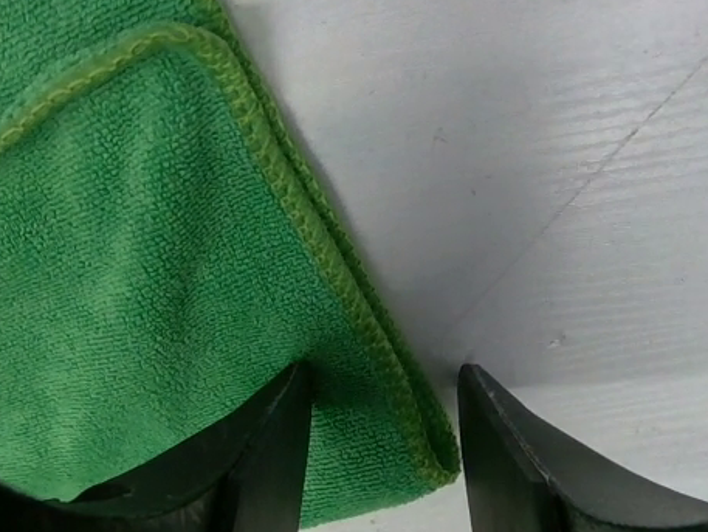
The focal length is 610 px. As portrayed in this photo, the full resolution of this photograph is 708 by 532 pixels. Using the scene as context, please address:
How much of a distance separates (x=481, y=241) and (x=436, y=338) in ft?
0.091

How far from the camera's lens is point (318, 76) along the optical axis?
0.395 feet

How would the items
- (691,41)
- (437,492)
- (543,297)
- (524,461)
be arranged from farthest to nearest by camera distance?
1. (437,492)
2. (543,297)
3. (691,41)
4. (524,461)

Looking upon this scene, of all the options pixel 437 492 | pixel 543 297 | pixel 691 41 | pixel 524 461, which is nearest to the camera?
pixel 524 461

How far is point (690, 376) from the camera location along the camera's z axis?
14.1cm

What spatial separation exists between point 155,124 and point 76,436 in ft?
0.317

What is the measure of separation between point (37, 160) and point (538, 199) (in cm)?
10.6

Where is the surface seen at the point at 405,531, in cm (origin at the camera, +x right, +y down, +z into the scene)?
(1.6, 8.1, 18.0)

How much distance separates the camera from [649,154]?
118 mm

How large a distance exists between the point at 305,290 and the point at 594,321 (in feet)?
0.219

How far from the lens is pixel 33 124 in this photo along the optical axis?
0.129m

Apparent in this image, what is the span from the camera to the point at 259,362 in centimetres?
15.2

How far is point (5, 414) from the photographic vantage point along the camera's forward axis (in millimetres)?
173

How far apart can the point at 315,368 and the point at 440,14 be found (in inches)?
3.23

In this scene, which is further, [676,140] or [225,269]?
[225,269]

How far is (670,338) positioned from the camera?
5.38 inches

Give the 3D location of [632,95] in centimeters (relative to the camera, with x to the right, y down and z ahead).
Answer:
(5.3, -3.2, 11.4)

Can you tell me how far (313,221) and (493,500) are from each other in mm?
66

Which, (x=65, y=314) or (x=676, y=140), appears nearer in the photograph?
(x=676, y=140)

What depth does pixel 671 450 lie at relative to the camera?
15.3 cm

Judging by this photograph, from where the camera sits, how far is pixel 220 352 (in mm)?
153

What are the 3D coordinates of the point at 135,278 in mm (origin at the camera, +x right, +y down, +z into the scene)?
(-50, 3, 143)

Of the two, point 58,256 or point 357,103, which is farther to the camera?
point 58,256
